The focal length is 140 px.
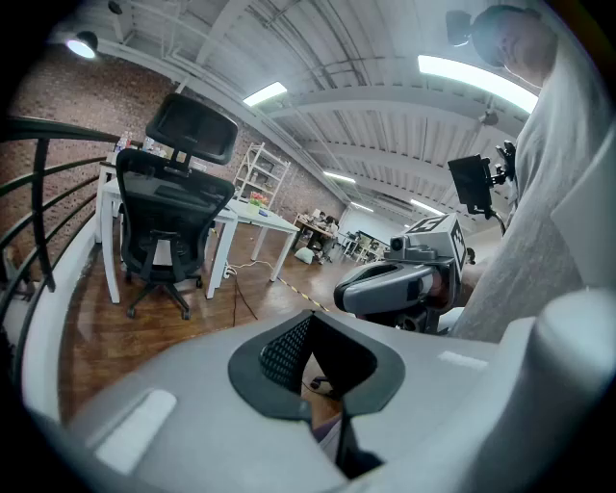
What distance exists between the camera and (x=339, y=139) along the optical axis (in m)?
2.907

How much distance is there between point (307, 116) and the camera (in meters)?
2.493

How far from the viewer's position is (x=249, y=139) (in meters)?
2.956

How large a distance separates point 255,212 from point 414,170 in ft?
9.367

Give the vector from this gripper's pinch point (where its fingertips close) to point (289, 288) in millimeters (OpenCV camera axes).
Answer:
(-269, 533, 1736)

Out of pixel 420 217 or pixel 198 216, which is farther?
pixel 420 217

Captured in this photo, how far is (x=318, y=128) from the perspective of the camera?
111.54 inches

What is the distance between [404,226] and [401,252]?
5188 millimetres

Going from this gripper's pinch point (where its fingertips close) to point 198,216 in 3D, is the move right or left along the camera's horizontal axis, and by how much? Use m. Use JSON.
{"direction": "left", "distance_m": 0.530}

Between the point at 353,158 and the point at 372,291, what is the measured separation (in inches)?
143.42

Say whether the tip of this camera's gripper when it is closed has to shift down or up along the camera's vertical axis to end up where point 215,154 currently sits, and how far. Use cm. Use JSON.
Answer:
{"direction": "up", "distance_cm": 38.7}

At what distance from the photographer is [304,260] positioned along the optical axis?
9.796ft

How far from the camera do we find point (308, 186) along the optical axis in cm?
499.8

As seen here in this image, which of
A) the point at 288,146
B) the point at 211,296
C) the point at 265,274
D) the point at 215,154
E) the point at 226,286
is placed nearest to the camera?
the point at 215,154

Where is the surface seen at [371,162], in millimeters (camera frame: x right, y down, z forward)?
(1325, -1750, 2741)

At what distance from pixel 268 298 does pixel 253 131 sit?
3753mm

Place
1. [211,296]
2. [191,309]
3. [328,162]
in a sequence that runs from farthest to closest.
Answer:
[328,162] > [211,296] > [191,309]

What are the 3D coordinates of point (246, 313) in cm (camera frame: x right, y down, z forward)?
(-53.9, 60.5, 113.1)

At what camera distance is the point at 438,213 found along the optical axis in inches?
99.14

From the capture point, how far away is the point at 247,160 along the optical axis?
311.2cm

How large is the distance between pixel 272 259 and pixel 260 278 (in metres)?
0.687

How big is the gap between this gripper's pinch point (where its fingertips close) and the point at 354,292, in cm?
3.6

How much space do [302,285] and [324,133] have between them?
11.029ft

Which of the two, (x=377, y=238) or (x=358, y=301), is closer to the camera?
(x=358, y=301)

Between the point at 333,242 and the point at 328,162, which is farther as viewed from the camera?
the point at 328,162

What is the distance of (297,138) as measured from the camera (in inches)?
145.72

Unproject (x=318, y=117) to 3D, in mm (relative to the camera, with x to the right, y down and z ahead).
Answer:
(183, -2587, 2431)
